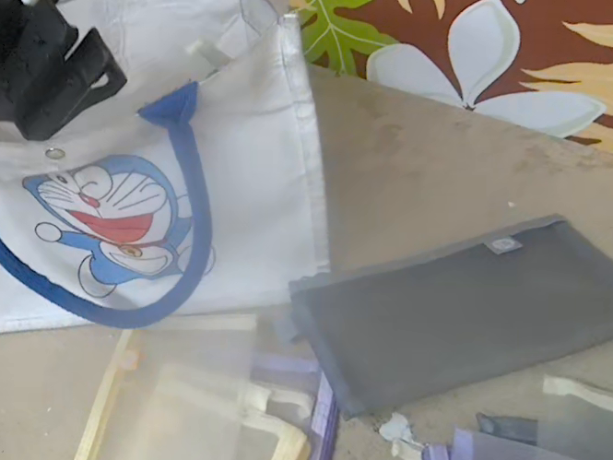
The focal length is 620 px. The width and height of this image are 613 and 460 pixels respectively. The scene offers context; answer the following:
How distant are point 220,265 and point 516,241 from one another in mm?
233

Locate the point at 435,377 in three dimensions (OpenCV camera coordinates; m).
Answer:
(0.083, 0.096, 0.478)

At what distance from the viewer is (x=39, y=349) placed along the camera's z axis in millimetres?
498

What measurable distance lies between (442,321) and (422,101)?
269mm

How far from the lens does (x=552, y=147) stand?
2.113 ft

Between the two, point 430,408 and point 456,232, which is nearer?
point 430,408

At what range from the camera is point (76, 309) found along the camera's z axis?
0.479 metres

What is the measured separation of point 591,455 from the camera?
41.7 centimetres

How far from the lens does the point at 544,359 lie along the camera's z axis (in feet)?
1.598

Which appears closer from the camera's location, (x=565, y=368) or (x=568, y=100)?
(x=565, y=368)

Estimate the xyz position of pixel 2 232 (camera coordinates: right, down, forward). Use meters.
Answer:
(-0.239, 0.002, 0.451)

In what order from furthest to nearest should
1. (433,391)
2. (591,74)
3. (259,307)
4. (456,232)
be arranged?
(591,74)
(456,232)
(259,307)
(433,391)

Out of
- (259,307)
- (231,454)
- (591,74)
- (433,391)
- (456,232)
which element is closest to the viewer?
(231,454)

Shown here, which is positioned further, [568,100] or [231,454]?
[568,100]

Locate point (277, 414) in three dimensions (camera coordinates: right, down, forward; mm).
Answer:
(-24, 124, 462)

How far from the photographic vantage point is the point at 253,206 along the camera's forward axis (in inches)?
18.03

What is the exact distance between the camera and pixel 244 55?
362mm

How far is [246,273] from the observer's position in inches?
20.10

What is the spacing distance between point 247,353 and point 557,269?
0.238 meters

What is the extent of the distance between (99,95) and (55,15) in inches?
2.22

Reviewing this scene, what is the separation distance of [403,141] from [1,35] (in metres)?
0.447

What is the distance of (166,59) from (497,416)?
34.9 centimetres

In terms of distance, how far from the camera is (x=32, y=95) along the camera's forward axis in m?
0.303
